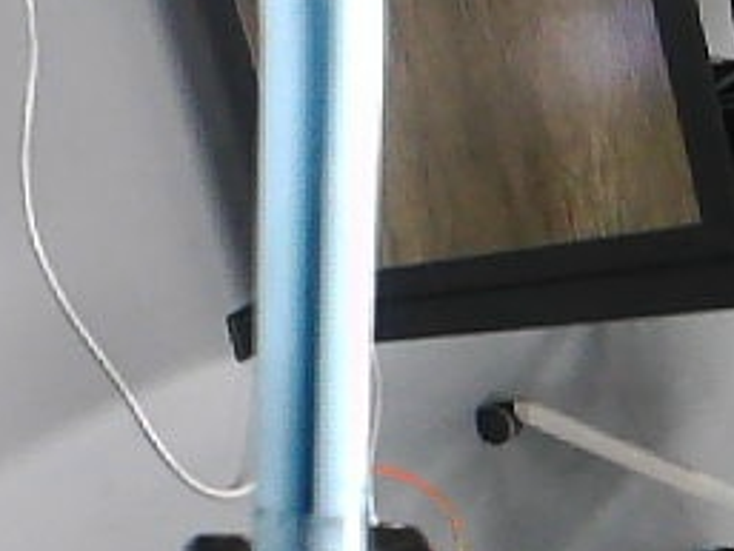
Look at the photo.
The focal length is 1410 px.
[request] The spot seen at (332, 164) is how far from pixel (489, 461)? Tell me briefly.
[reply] ~5.8 feet
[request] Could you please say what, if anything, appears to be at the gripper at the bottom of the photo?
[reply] A long, pale blue and white bar-like object
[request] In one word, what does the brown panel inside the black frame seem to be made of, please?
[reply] Wood
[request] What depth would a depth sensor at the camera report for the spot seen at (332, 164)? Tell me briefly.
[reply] Maybe 0.3 feet.
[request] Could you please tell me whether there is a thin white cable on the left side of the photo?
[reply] Yes, a thin white cable curves down the left side.
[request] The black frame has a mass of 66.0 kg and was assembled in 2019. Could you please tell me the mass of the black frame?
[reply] 66.0 kg
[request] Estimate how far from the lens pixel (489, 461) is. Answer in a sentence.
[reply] It's roughly 6.1 feet from the lens.
